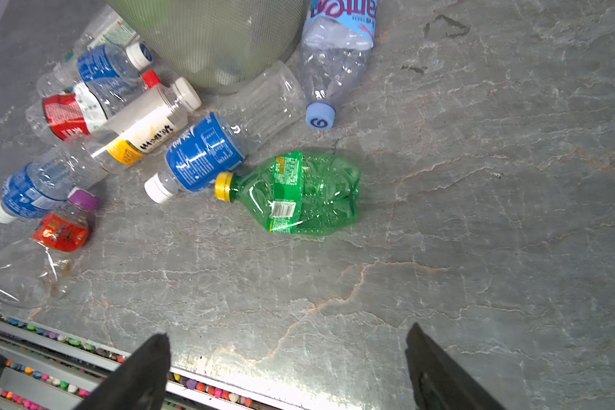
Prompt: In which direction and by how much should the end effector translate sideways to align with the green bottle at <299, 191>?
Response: right by 1.5 centimeters

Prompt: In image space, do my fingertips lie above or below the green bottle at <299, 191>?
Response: below

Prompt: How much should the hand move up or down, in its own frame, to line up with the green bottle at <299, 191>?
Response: down by 4.7 centimeters

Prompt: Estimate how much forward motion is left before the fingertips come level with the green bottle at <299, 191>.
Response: roughly 20.2 centimeters

